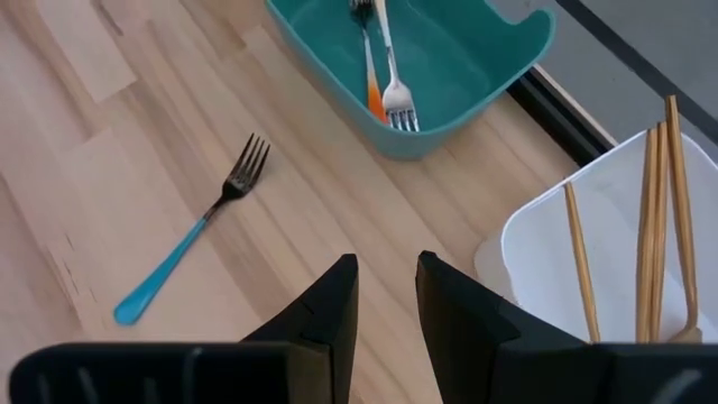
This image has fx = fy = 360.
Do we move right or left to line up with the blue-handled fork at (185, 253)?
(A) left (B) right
A
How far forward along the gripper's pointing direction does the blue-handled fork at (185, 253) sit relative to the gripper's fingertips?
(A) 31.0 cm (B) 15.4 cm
B
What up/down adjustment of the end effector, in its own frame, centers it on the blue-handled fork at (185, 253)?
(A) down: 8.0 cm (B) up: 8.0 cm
A
